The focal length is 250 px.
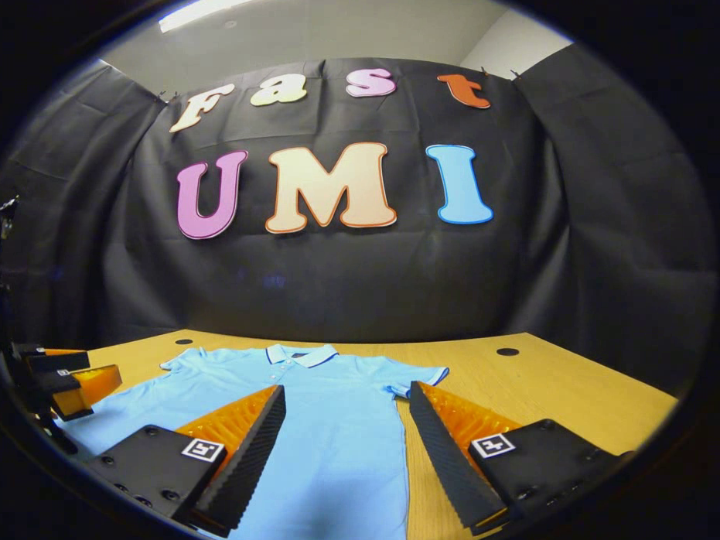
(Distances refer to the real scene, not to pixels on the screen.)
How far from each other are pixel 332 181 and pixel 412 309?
18.38 inches

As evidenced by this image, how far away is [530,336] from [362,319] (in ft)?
1.711

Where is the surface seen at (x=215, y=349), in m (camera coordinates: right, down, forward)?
(-0.373, 0.231, 0.533)

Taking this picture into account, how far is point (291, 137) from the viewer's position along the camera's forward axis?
0.673 meters

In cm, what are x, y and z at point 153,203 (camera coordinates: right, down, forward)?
(-76.4, -29.5, 65.0)

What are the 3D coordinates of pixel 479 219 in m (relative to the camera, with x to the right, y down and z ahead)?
(0.350, -0.170, 0.656)

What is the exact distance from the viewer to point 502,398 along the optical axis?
29.7 centimetres

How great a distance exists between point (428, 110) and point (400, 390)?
931 millimetres

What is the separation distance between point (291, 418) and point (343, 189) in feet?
2.082

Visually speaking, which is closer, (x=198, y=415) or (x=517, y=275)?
(x=198, y=415)

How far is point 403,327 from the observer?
2.186ft

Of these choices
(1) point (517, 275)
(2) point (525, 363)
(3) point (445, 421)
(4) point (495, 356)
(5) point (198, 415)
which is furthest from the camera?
(1) point (517, 275)

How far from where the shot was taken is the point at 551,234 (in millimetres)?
639

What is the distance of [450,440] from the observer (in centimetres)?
7.3

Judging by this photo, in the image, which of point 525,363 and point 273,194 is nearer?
point 525,363

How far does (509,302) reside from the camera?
656mm

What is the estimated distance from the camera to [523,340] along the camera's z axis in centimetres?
55.7

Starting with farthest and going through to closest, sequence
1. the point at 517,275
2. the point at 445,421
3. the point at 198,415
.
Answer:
1. the point at 517,275
2. the point at 198,415
3. the point at 445,421

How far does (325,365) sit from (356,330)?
0.203 m

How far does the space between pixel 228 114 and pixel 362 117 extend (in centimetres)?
51.2

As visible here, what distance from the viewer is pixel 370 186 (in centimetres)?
67.1

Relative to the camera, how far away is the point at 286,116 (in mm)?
671
